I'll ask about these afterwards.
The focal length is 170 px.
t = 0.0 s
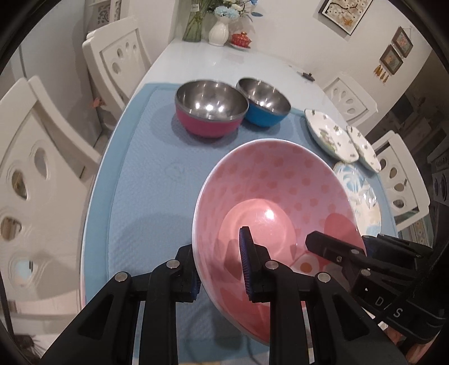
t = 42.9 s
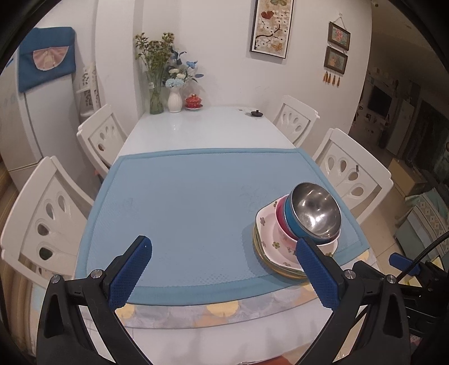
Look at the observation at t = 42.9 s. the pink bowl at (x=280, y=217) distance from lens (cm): 28.0
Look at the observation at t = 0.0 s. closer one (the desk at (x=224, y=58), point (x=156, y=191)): point (x=156, y=191)
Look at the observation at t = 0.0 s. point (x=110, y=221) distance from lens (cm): 17.6
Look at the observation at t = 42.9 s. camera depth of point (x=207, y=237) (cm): 34.5
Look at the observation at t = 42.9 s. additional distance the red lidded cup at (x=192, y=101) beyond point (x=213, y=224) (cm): 56.3
